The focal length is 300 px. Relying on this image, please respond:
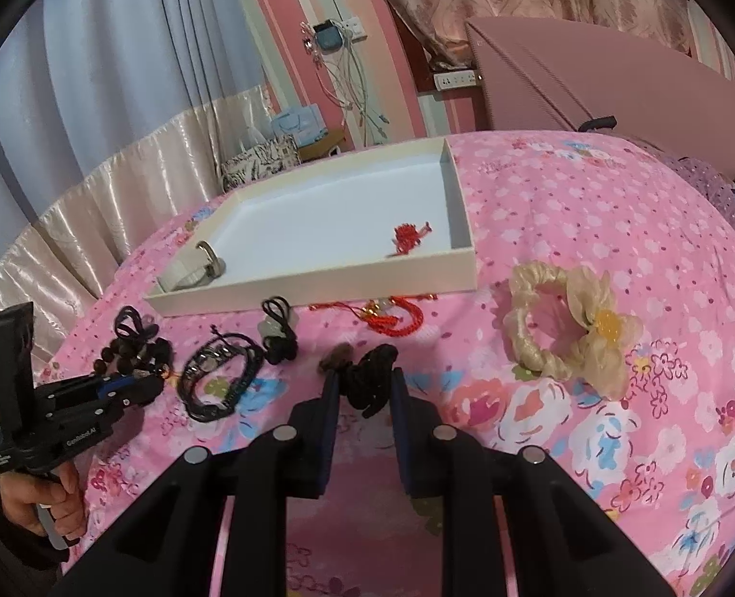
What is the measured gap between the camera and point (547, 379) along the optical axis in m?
0.12

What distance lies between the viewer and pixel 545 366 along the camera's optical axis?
0.12 m

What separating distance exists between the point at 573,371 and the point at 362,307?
136 mm

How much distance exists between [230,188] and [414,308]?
0.80 m

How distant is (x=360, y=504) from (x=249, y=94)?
50.99 inches

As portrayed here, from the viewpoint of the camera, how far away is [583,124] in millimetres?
652

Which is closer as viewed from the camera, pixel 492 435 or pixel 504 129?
pixel 492 435

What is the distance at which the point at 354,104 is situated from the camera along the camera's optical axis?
93.3cm

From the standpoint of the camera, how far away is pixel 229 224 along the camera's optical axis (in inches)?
15.90

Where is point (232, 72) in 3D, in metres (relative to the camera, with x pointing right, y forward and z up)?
(-0.493, 0.772, 0.835)

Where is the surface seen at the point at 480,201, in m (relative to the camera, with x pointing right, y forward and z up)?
(0.106, 0.254, 0.091)

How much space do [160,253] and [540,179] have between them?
0.57 meters

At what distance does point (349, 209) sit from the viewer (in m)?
0.31

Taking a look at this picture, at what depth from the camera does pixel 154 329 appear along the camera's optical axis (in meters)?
0.27

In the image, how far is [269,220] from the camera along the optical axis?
1.198 feet

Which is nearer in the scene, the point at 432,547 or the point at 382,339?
the point at 432,547

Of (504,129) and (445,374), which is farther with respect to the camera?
(504,129)

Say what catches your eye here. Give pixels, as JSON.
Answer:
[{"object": "red knotted cord", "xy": [389, 321]}, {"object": "black cord pendant", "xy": [371, 373]}, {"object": "cream flower scrunchie", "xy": [573, 320]}]
